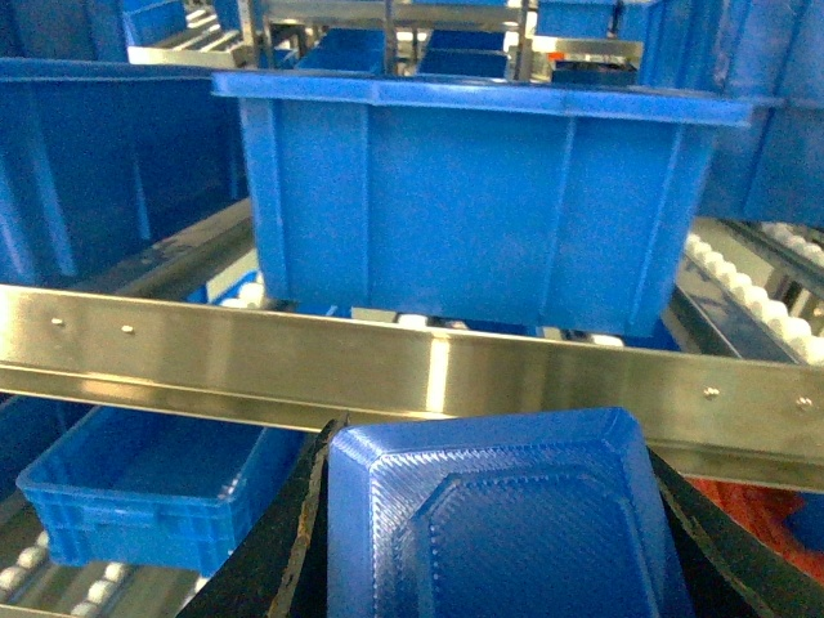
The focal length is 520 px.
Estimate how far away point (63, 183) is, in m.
0.409
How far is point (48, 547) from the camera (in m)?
0.738
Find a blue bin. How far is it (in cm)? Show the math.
Pixel: (473, 200)
Opposite edges: (251, 188), (692, 216)
Span in the image = √((692 - 251)² + (216 - 188)²) = 442 px
Actual span ≈ 30.5 cm
Depth = focal length · actual span / span in the image = 520 · 30.5 / 442 = 35.9 cm
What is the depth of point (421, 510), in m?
0.066
